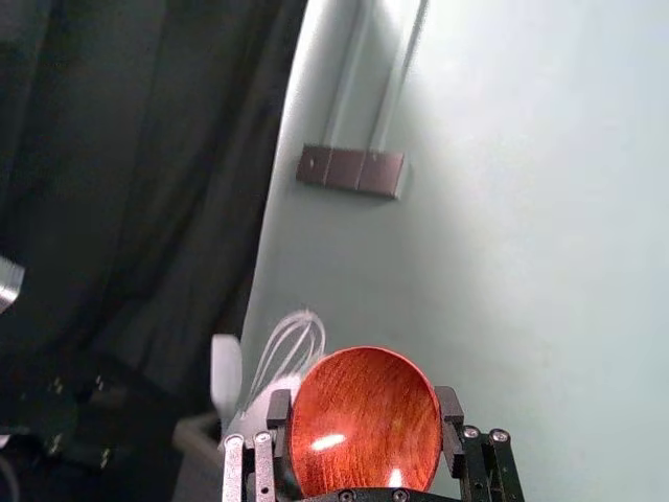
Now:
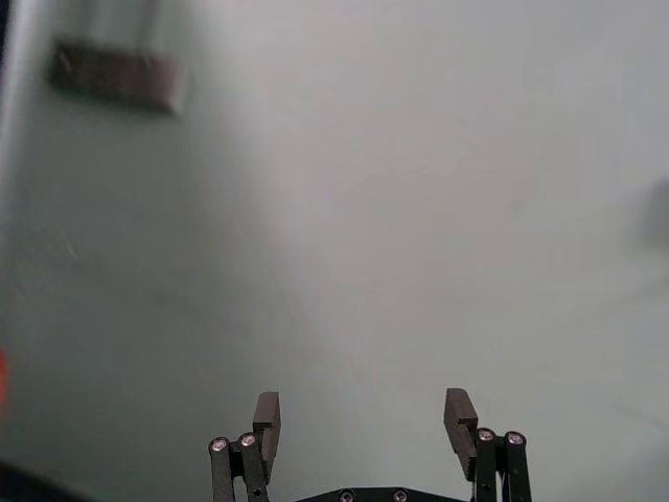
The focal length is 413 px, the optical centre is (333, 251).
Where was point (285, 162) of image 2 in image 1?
[501, 243]
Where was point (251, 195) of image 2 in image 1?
[467, 272]
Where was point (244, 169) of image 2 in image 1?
[460, 249]
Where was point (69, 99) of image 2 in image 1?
[311, 193]
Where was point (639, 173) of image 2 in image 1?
out of view
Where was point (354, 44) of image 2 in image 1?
[570, 133]
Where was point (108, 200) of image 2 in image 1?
[339, 273]
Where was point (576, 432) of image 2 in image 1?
out of view
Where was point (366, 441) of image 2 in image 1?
out of view
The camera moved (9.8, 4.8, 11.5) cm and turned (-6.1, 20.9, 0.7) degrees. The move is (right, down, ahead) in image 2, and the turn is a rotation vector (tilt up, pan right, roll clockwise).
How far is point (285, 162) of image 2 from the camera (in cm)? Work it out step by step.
In image 1: (501, 243)
Lens distortion: small
With the camera's turn undone = (501, 243) rotated by (6.1, -20.9, -0.7) degrees = (342, 199)
Parallax in x = 342 − 285 = 57 px
Pixels from centre = 342 − 333 = 9 px
Depth = (focal length × move right − pixels from centre × move ahead) ÷ parallax = (413 × 9.8 − 9 × 11.5) ÷ 57 = (4047.4 − 103.5) ÷ 57 = 3943.9 ÷ 57 = 69.2 cm
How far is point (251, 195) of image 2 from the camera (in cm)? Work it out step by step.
In image 1: (467, 272)
Lens distortion: small
With the camera's turn undone = (467, 272) rotated by (6.1, -20.9, -0.7) degrees = (312, 227)
Parallax in x = 312 − 251 = 61 px
Pixels from centre = 312 − 333 = -21 px
Depth = (focal length × move right − pixels from centre × move ahead) ÷ parallax = (413 × 9.8 − (-21) × 11.5) ÷ 61 = (4047.4 − (-241.5)) ÷ 61 = 4288.9 ÷ 61 = 70.3 cm
